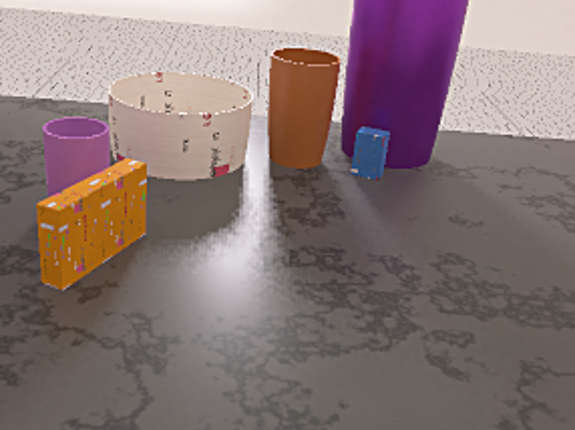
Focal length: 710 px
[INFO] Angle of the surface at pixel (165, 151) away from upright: 3 deg
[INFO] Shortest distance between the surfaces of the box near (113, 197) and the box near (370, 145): 28cm
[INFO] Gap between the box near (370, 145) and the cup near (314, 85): 4cm
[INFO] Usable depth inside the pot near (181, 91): 7cm
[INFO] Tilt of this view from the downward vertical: 64 deg
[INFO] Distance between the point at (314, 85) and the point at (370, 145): 9cm
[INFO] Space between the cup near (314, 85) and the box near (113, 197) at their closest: 23cm
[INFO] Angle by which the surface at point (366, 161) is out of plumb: 0 deg
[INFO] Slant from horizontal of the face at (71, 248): 90 deg
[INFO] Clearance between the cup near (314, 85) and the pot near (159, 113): 2cm
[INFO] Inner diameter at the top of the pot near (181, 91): 16cm
